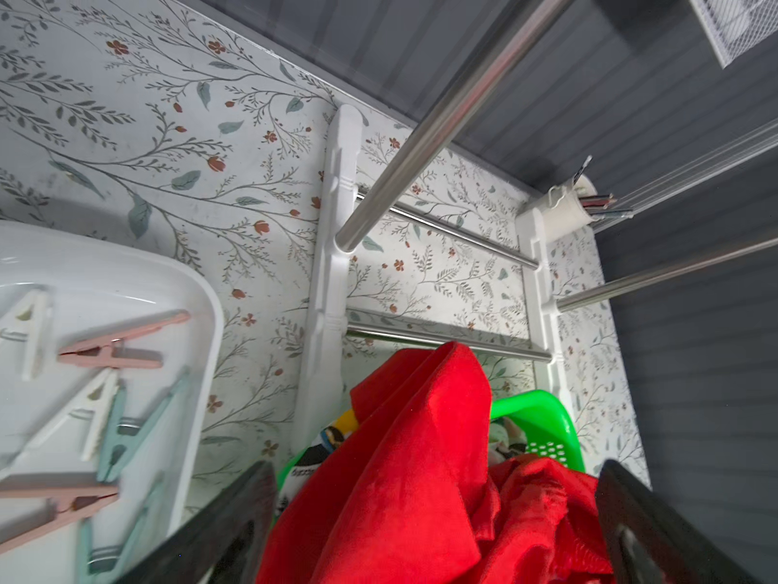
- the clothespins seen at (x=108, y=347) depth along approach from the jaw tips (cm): 13.7
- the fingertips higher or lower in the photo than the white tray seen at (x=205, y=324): lower
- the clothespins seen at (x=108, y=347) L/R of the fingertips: left
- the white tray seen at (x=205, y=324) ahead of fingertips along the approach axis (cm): 16.6
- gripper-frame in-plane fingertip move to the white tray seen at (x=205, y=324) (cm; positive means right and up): (-18.8, -5.6)
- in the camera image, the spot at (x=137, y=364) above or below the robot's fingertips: above
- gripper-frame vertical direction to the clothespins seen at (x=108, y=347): down
